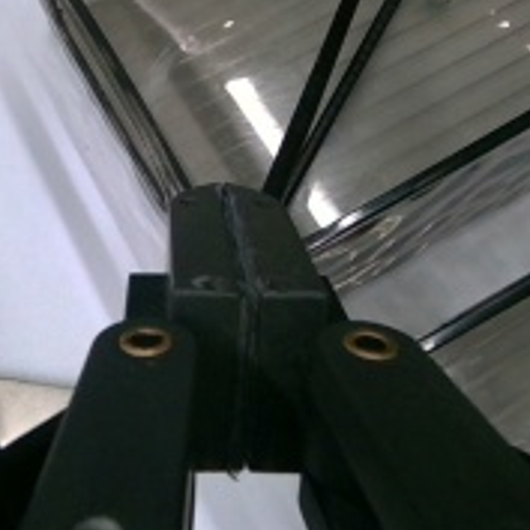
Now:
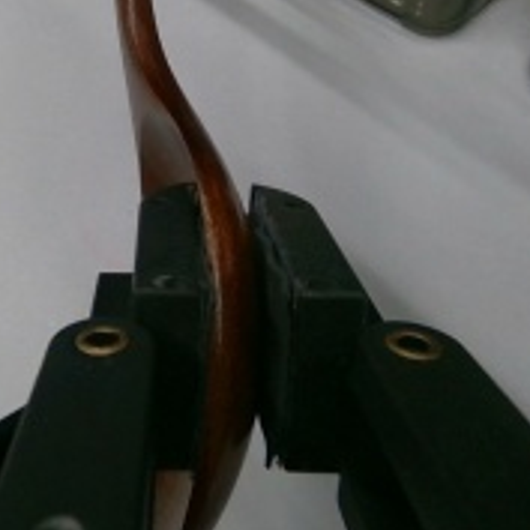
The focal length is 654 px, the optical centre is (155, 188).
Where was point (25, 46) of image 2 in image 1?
out of view
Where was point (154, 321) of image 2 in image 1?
on the gripper
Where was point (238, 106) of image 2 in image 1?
out of view
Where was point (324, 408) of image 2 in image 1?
on the gripper
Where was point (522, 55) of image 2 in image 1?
out of view
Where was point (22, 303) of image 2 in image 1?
out of view
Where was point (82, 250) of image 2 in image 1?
out of view
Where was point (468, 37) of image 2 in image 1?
out of view
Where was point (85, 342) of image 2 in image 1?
on the gripper
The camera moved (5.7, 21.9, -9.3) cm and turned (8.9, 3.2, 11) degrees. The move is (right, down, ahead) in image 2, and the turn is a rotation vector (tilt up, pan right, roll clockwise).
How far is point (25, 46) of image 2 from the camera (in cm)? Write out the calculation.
In image 1: out of view, so can't triangulate
Depth: about 21.8 cm
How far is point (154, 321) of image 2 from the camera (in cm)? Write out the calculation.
In image 1: it moves with the camera, so can't triangulate
Depth: about 7.2 cm
